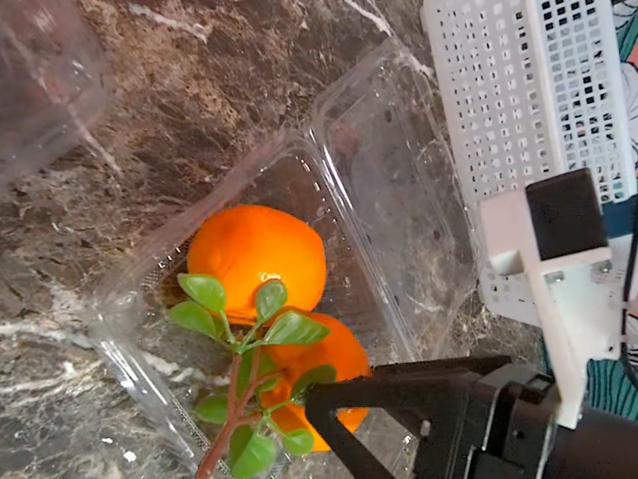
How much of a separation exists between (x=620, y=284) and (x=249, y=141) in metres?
0.199

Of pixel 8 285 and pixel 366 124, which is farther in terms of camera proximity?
pixel 366 124

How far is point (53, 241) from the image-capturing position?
0.698 ft

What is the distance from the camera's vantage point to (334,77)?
35.8 centimetres

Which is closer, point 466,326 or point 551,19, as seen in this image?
point 466,326

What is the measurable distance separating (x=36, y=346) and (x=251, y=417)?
8.9cm

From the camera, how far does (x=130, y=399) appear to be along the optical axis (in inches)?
8.89

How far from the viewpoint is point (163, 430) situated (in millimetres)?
235

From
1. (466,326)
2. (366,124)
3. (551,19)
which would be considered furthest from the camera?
(551,19)

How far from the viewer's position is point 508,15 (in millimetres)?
373

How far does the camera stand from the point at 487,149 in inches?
16.59

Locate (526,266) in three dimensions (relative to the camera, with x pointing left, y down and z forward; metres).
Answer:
(-0.078, 0.010, 0.186)

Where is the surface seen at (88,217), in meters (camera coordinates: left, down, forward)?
(0.097, -0.008, 0.224)

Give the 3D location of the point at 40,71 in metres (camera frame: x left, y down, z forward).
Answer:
(0.111, -0.062, 0.218)

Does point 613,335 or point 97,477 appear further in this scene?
point 97,477

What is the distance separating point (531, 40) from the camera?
0.360 meters

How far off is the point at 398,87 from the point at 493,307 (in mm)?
206

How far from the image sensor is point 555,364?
176 millimetres

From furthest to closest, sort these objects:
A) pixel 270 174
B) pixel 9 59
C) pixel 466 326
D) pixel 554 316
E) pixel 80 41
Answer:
pixel 466 326 > pixel 270 174 > pixel 80 41 > pixel 9 59 > pixel 554 316

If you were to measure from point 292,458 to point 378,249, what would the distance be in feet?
0.498

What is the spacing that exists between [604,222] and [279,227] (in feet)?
0.419

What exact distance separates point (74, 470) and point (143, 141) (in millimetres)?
136

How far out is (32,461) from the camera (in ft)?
0.642
